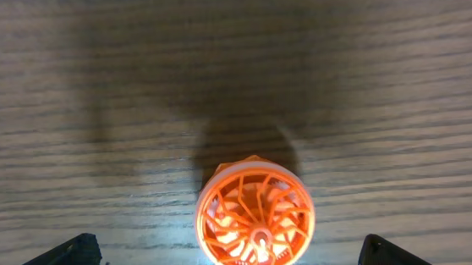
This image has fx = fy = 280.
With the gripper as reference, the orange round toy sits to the right.
